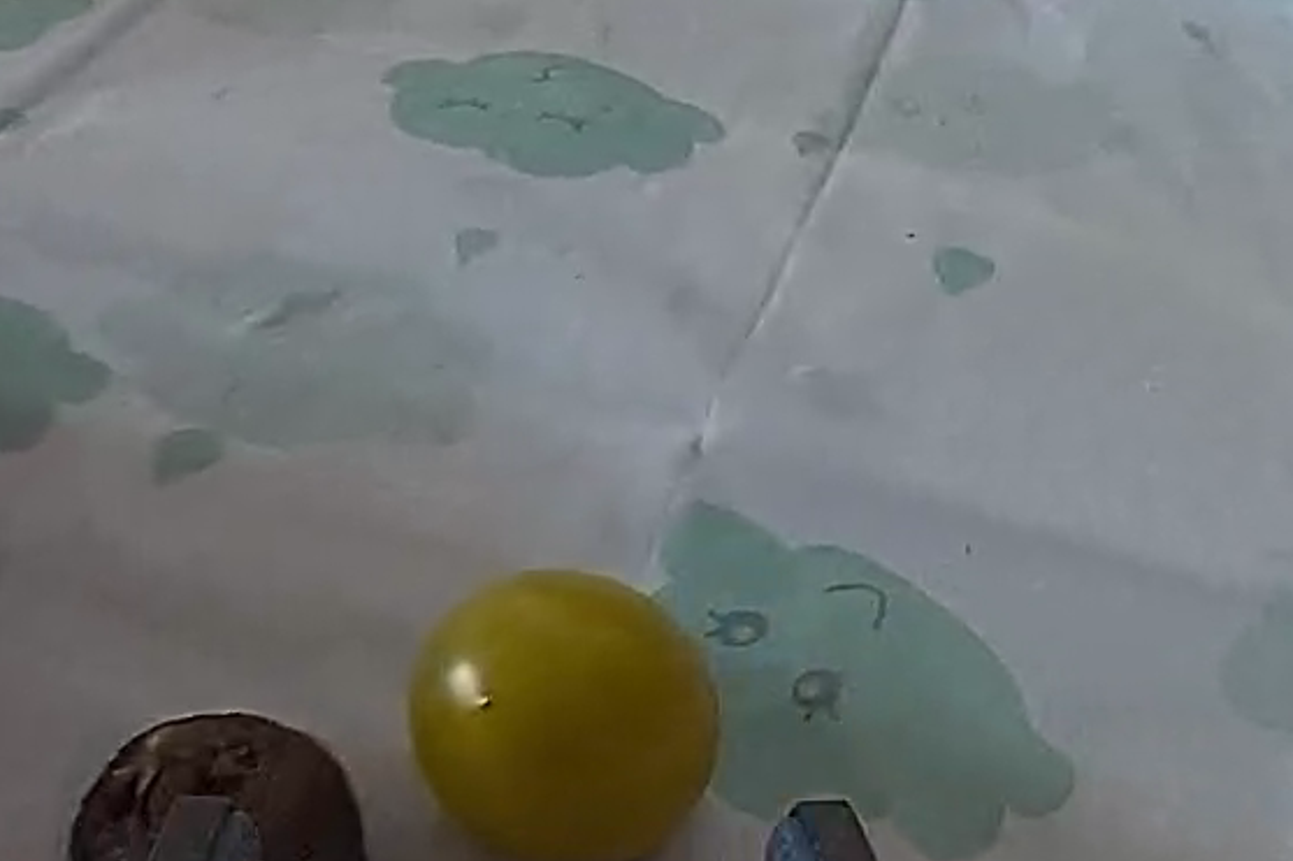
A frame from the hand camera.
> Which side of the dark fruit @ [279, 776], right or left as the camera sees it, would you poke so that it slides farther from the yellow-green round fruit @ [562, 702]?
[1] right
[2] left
1
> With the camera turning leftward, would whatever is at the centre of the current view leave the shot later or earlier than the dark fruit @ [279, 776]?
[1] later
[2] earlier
2
